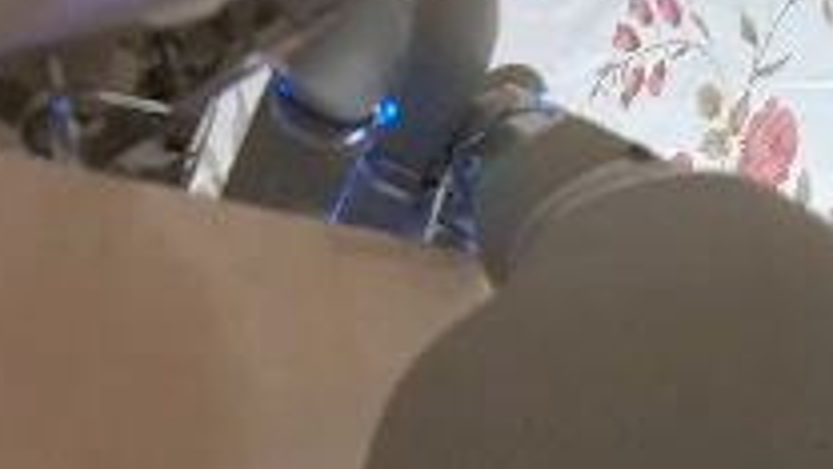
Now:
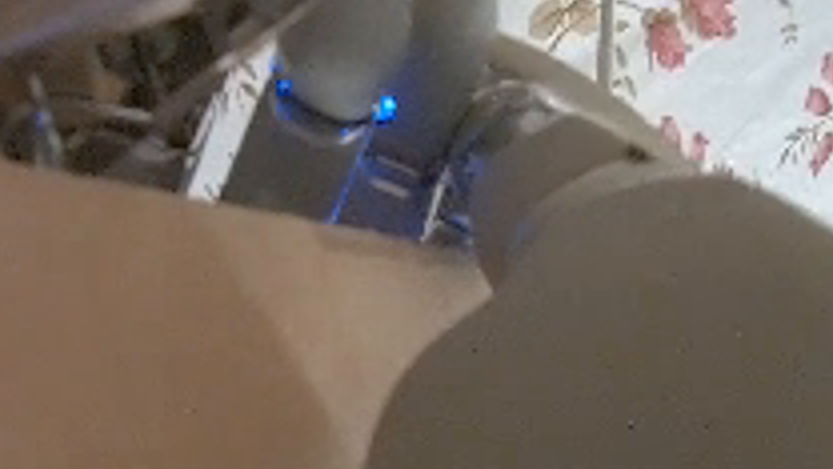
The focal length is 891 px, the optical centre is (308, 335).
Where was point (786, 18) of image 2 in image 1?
out of view
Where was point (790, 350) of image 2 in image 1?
on the gripper
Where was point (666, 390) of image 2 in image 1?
on the gripper
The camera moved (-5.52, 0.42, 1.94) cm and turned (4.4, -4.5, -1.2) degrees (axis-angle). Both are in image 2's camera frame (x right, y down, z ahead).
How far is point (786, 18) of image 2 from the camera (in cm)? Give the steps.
Match in image 1: out of view, so can't triangulate
Depth ~ 48.2 cm
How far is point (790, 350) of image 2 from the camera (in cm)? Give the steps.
Match in image 1: it moves with the camera, so can't triangulate
Depth ~ 6.2 cm
